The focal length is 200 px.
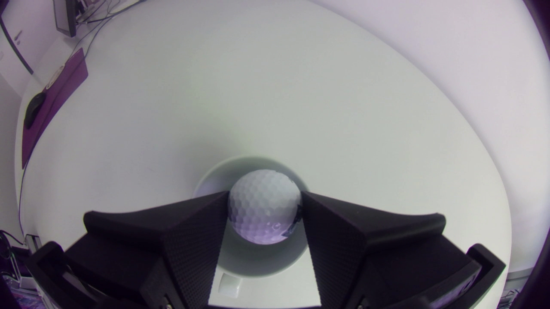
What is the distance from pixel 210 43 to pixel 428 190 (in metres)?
0.455

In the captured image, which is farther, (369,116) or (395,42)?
(395,42)

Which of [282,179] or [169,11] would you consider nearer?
[282,179]

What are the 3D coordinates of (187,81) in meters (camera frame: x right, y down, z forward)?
(-0.128, -0.101, 0.283)

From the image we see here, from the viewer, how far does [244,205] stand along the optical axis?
0.122 metres

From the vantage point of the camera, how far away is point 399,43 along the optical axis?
1.096 ft

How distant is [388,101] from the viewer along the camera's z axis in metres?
0.287

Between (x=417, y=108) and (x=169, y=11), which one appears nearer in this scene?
(x=417, y=108)

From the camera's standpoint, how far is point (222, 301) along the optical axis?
6.51 inches

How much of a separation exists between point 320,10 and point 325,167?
0.412 meters

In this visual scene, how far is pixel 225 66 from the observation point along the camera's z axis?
0.975 ft

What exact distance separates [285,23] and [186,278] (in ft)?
1.434

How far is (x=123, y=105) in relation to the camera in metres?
0.263

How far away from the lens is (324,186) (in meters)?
0.227

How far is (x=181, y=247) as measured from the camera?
0.205 ft

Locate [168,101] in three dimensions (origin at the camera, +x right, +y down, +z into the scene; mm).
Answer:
(-149, -65, 266)

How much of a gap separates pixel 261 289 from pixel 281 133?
0.194m

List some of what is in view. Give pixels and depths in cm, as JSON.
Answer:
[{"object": "golf ball", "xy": [263, 206], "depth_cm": 11.9}, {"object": "cup", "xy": [258, 259], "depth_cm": 11.1}]
